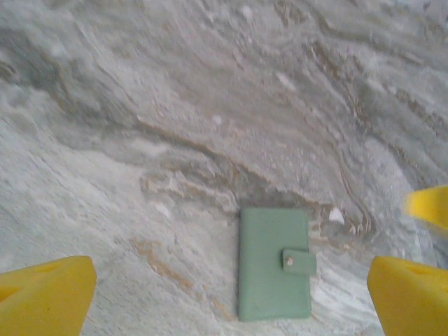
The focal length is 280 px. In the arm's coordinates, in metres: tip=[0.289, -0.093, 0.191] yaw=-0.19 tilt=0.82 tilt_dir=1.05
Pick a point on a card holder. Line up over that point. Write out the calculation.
Card holder: pixel (274, 263)
Where the gripper would land: (168, 264)
Gap right in the picture ~ 0.101 m
Gap up in the picture ~ 0.000 m
Picture right, in the arm's axes = (cos(yaw), sin(yaw)) = (cos(-0.19), sin(-0.19)) = (0.982, -0.189)
Picture up, in the arm's axes = (-sin(yaw), cos(yaw)) = (0.189, 0.982)
Move = gap right * picture right + gap up * picture up = 0.101 * (0.982, -0.189) + 0.000 * (0.189, 0.982) = (0.099, -0.019) m
Goal = tip + move = (0.289, -0.093) + (0.099, -0.019) = (0.388, -0.112) m
Distance to move = sqrt(0.099**2 + (-0.019)**2) = 0.101 m
Lined up before moving (within 0.02 m)? 0.101 >= 0.02, so no
